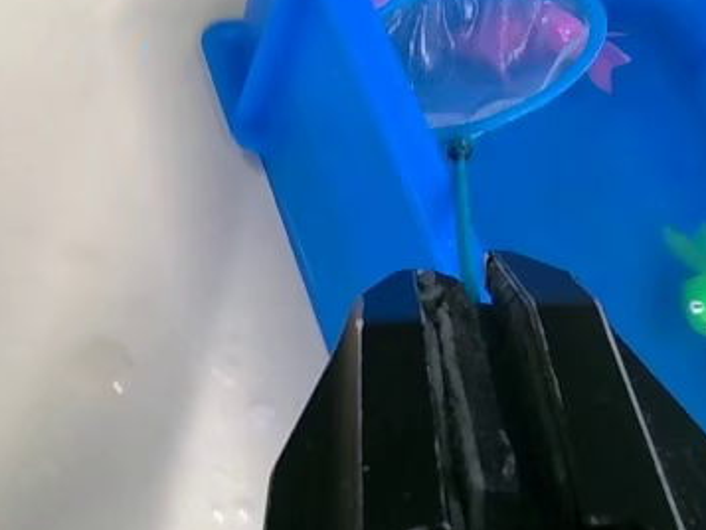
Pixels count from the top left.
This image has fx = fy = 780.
Of the two, the pink fish at 532,26 and the point at 131,74, which is closest to the camera? Closer: the pink fish at 532,26
Which of the point at 163,24 and the point at 511,62 is the camera farther from? Probably the point at 163,24.
Is the point at 218,119 out past 110mm from the camera? yes
The point at 198,327 is how far from the point at 218,119, in millimeters? A rough figure will do. Around 70mm.
Estimate the camera's range to the point at 182,95. (in millimeters) A rough figure will do. 247mm from the camera.
